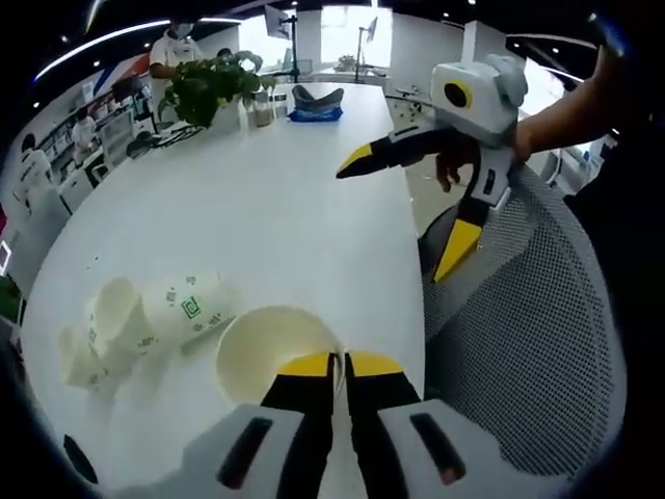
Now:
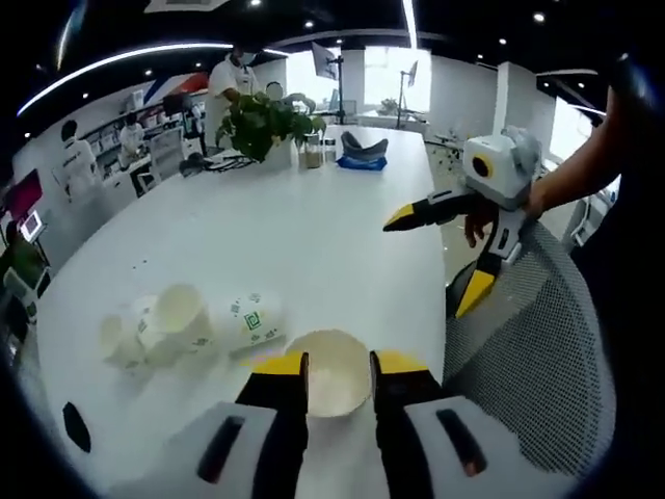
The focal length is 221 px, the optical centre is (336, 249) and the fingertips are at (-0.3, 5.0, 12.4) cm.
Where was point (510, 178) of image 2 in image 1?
[495, 109]
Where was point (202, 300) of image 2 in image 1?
[135, 293]
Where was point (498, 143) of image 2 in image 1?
[477, 69]
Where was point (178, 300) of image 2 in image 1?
[114, 298]
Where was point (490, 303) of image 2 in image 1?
[475, 257]
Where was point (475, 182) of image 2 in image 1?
[448, 114]
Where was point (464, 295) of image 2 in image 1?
[445, 251]
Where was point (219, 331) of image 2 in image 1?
[159, 326]
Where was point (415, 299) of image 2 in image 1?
[382, 259]
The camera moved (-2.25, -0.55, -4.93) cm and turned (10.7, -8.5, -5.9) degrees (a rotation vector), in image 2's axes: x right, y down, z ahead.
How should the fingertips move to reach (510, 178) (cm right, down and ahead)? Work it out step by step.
Same point in image 1: (495, 109)
Lens distortion: large, but it has little effect on this depth
Corrected for the turn = (495, 109) rotated by (-10.7, 8.5, 5.9) degrees = (545, 166)
Disparity in x = 545 - 510 = 35 px
Pixels from centre = 545 - 336 = 209 px
Depth = (focal length · move right - pixels from centre · move ahead) / disparity = (221 · (-2.25) - 209 · (-4.93)) / 35 = (-497.25 - (-1030.37)) / 35 = 533.12 / 35 = 15.2 cm
Right of the camera ≈ 16.4 cm
Down from the camera ≈ -6.7 cm
From the fingertips = (right, down, depth) - fingertips = (16.4, -6.7, 15.2) - (-0.3, 5.0, 12.4) = (16.7, -11.7, 2.8) cm
Between the fingers? no
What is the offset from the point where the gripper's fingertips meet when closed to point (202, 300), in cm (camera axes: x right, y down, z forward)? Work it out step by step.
Same point in image 1: (135, 293)
Lens distortion: too large to triangulate
Depth by eye ≈ 20.3 cm
Right of the camera ≈ -14.6 cm
Down from the camera ≈ 5.6 cm
From the fingertips = (right, down, depth) - fingertips = (-14.6, 5.6, 20.3) - (-0.3, 5.0, 12.4) = (-14.3, 0.6, 7.9) cm
Between the fingers? no
